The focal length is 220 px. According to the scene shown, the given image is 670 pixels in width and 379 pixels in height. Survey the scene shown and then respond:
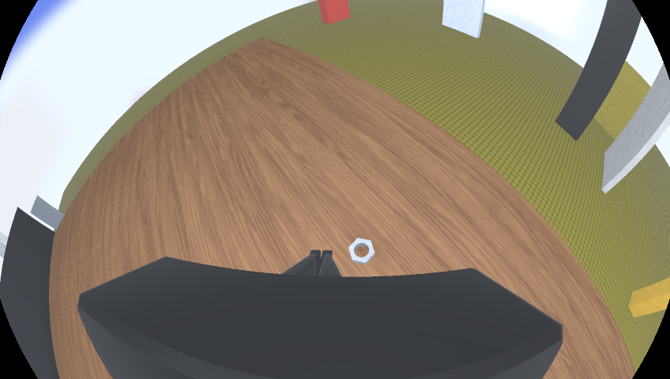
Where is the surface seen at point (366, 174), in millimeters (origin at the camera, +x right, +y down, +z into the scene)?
(32, -16, 221)

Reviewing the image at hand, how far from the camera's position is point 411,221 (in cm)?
18.8

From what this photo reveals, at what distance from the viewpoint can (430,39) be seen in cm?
173.1

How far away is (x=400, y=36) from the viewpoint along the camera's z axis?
1803mm

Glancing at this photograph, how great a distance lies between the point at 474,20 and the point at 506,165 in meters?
1.988

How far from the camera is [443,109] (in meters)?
1.173

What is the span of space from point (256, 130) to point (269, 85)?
0.119m

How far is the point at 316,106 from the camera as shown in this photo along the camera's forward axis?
291 mm

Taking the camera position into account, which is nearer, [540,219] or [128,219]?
[540,219]

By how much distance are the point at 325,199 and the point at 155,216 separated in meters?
0.257

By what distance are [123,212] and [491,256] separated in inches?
21.14

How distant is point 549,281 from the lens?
126 mm

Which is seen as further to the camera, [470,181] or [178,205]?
[178,205]

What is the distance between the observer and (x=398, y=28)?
76.27 inches

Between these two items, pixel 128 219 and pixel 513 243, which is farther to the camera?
pixel 128 219

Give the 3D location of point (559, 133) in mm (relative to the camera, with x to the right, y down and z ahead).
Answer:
(1624, -408, 946)

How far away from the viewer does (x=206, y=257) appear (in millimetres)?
200
